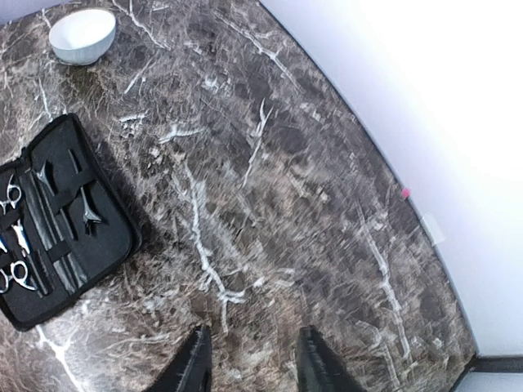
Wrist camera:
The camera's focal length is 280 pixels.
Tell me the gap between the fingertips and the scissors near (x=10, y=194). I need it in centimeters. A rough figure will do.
approximately 38 cm
